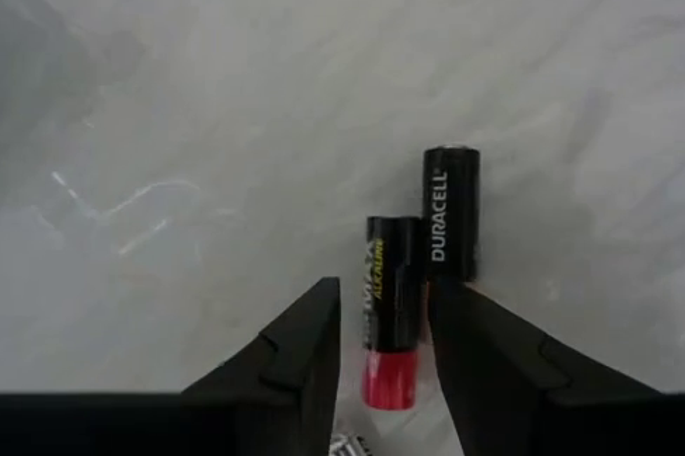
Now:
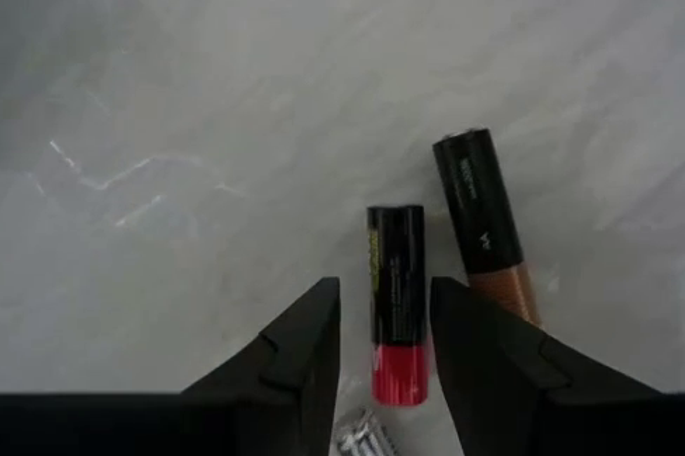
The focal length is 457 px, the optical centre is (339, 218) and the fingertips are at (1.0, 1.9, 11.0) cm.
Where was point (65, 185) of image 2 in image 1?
[67, 216]
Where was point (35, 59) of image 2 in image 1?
[30, 98]
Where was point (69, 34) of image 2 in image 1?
[62, 72]
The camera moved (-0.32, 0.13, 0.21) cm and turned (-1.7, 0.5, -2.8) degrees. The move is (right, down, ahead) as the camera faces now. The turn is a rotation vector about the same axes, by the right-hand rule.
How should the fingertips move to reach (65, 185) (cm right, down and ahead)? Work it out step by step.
In image 1: (67, 216)
Lens distortion: small
Corrected for the turn = (67, 216) rotated by (1.7, -0.5, 2.8) degrees = (62, 189)
Disparity in y = 189 − 185 = 4 px, too small to triangulate
Depth ≈ 13.1 cm
Right of the camera ≈ -8.0 cm
Down from the camera ≈ -1.0 cm
Offset = (right, down, depth) − fingertips = (-8.0, -1.0, 13.1) − (1.0, 1.9, 11.0) = (-9.0, -2.9, 2.1) cm
Would closing now pinch that exact spot? no
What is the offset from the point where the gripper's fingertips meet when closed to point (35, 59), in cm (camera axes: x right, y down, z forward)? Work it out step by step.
In image 1: (30, 98)
Lens distortion: small
Corrected for the turn = (30, 98) rotated by (1.7, -0.5, 2.8) degrees = (28, 67)
Disparity in y = 67 − 59 = 8 px, too small to triangulate
Depth ≈ 13.1 cm
Right of the camera ≈ -8.9 cm
Down from the camera ≈ -4.6 cm
Offset = (right, down, depth) − fingertips = (-8.9, -4.6, 13.1) − (1.0, 1.9, 11.0) = (-9.9, -6.5, 2.1) cm
Would closing now pinch that exact spot? no
